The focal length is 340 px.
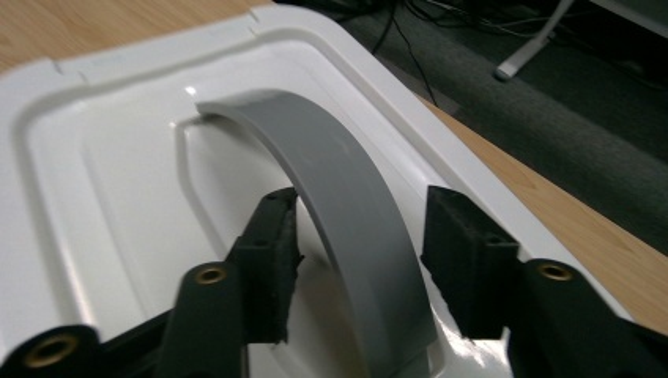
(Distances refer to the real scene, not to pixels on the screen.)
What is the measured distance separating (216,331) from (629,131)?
1.82 metres

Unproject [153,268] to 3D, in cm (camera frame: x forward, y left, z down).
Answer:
(20.9, 11.0, 4.9)

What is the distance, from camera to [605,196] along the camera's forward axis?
1193 mm

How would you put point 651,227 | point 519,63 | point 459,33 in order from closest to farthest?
1. point 651,227
2. point 519,63
3. point 459,33

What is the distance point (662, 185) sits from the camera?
125.4cm

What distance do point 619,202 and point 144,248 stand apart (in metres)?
1.48

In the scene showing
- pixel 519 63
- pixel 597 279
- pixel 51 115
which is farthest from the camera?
pixel 519 63

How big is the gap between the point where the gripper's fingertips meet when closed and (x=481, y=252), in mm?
47

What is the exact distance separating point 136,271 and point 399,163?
0.20 metres

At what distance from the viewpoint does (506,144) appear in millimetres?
1253

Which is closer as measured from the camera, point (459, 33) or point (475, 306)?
point (475, 306)

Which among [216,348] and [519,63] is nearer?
[216,348]

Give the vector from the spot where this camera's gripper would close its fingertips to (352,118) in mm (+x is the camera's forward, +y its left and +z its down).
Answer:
(176, -7, -66)

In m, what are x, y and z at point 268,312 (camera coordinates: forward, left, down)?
(0.073, 0.014, 0.026)

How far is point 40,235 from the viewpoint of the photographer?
0.20 metres

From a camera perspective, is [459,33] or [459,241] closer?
[459,241]

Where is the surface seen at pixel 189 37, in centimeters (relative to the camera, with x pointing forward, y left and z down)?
(30.0, 12.7, -13.4)

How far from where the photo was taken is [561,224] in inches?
11.78

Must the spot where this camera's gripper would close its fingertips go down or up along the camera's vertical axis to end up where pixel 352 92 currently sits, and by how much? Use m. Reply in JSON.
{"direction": "up", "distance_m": 0.093}

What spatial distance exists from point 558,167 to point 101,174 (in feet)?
4.57

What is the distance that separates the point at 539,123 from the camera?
1335 mm

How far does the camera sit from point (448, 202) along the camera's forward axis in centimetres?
9.1

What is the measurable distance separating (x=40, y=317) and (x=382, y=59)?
4.654ft

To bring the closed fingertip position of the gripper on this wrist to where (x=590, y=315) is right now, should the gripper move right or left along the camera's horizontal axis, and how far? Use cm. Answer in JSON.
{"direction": "right", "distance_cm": 3.3}

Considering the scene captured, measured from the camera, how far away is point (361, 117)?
0.953 feet

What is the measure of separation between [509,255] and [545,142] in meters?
1.45

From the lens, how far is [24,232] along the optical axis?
0.646ft
